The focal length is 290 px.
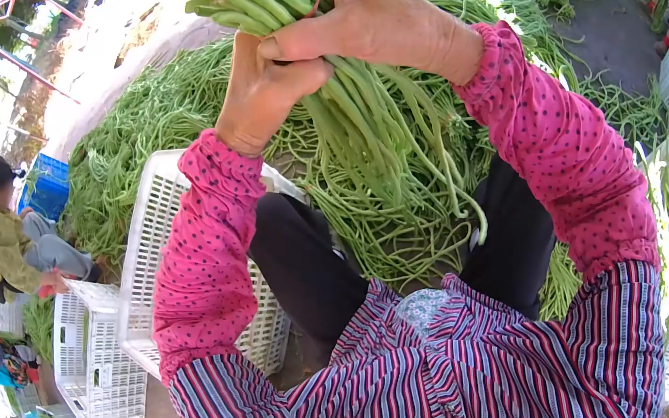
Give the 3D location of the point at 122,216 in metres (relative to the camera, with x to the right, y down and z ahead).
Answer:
(-0.916, 0.040, 1.011)

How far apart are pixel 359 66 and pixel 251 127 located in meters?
0.086

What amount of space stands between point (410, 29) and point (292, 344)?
33.05 inches

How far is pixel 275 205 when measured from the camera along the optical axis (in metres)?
0.407

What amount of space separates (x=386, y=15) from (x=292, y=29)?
50mm

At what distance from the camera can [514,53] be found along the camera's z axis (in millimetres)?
123

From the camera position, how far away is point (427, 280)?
2.501 feet

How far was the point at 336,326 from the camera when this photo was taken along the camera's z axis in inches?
17.09

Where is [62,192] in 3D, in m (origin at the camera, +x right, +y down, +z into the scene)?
(-1.786, -0.095, 1.281)

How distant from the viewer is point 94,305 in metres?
0.694

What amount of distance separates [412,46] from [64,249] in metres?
1.391

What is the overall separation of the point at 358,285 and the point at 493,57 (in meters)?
0.410

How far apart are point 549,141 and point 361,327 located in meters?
0.393

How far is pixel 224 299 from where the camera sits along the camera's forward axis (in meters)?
0.279

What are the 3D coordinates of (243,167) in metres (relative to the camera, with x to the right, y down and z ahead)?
(-0.066, -0.031, 0.204)

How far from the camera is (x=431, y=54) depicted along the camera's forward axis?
5.42 inches

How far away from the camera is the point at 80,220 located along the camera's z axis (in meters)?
1.171

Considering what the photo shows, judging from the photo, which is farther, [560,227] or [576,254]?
[560,227]

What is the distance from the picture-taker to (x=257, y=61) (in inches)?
6.33
